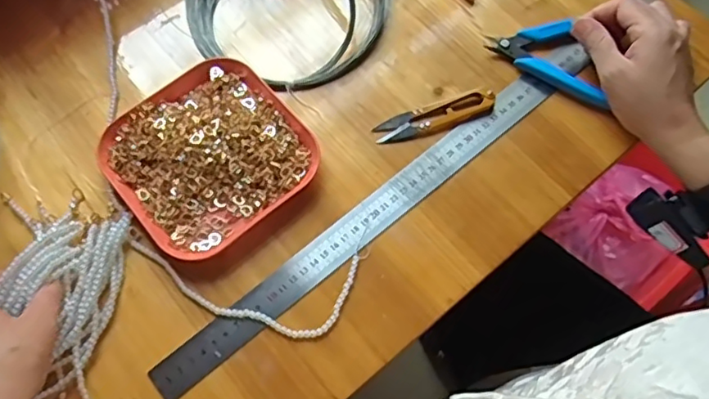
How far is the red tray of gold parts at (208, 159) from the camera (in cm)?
47.2
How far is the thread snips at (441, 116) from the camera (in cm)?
49.0
